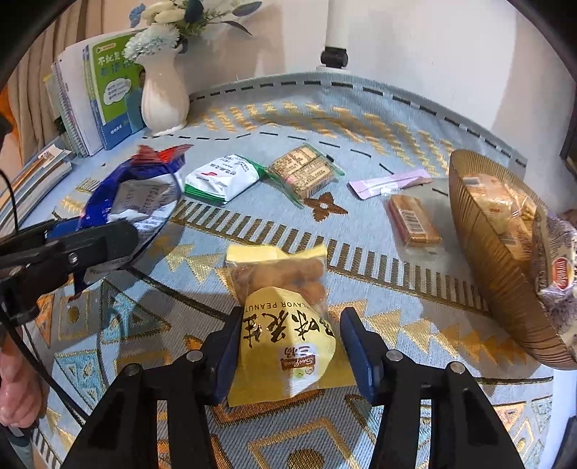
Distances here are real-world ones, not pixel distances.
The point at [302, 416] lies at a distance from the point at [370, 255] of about 12 centimetres.
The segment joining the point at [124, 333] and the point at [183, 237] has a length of 9 centimetres.
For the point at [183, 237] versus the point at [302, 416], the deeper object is the point at [183, 237].
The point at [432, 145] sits 25 centimetres from the camera.
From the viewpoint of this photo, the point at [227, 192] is 19 centimetres away.
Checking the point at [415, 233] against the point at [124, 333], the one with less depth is the point at [124, 333].
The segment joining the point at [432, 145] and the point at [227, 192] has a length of 27 centimetres.
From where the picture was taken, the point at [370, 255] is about 16 centimetres away.
